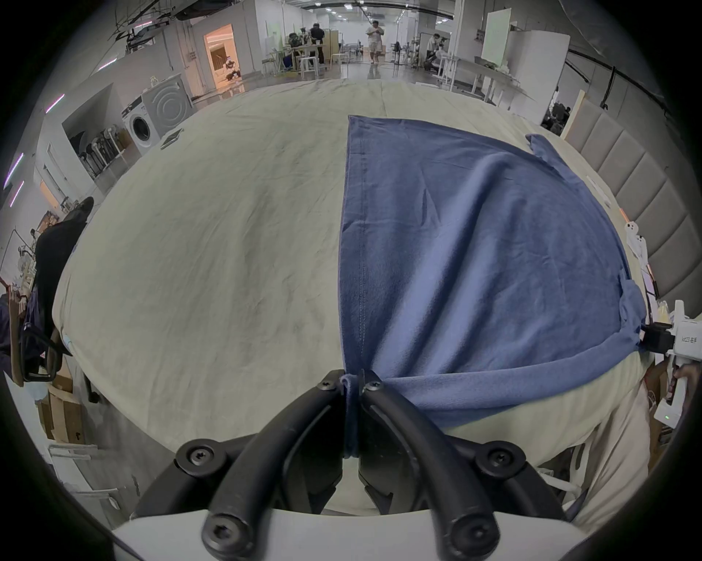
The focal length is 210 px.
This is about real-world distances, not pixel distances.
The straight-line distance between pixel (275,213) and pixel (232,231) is 2 in.
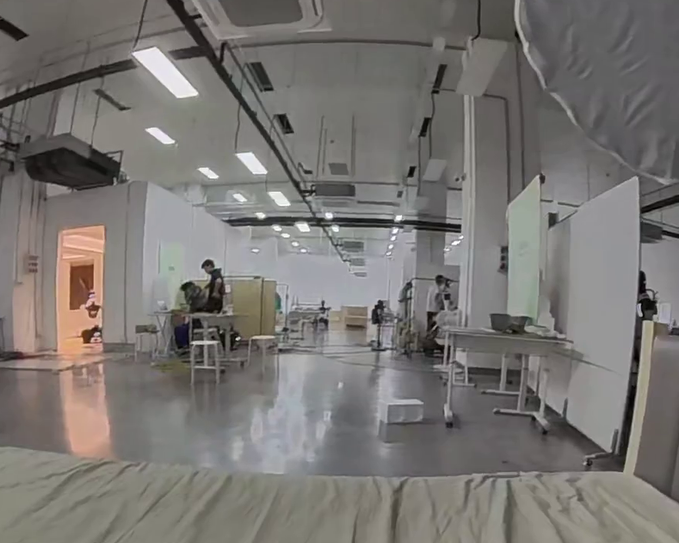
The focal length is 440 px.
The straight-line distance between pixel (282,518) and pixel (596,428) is 104 in.
